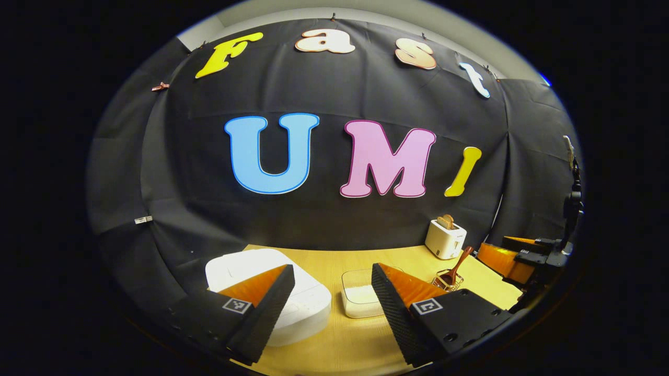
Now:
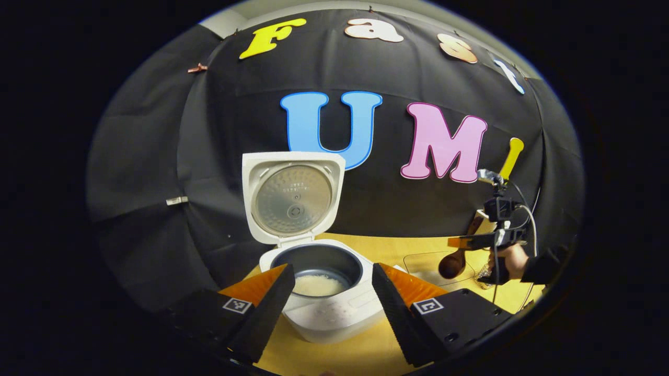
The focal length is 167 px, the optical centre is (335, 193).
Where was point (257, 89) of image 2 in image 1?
[206, 112]
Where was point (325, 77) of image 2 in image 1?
[266, 99]
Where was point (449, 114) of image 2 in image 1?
[391, 129]
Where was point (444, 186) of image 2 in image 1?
[389, 202]
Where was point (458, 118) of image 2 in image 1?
[401, 133]
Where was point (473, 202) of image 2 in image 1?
[426, 213]
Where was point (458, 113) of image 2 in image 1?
[402, 127]
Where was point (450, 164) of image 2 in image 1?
[393, 180]
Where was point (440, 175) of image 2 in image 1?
[382, 192]
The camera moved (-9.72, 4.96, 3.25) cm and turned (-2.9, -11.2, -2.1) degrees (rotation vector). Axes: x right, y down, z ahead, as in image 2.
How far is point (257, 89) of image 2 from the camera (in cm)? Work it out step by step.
Match in image 1: (206, 112)
Lens distortion: too large to triangulate
Depth ≈ 46.2 cm
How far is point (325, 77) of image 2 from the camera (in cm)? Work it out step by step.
Match in image 1: (266, 99)
Lens distortion: too large to triangulate
Depth ≈ 43.6 cm
